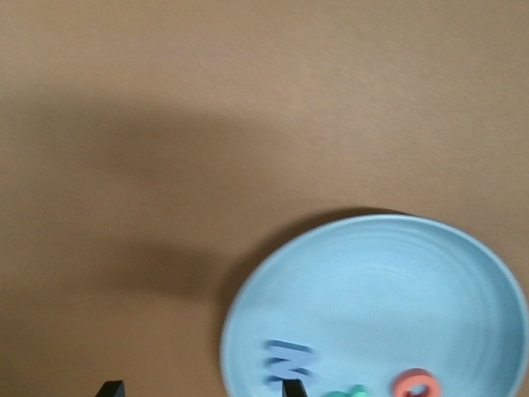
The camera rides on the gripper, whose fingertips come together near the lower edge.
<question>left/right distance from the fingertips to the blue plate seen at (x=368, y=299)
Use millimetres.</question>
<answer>106 millimetres to the right</answer>
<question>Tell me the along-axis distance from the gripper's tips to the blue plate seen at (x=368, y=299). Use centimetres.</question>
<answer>10.8 centimetres</answer>
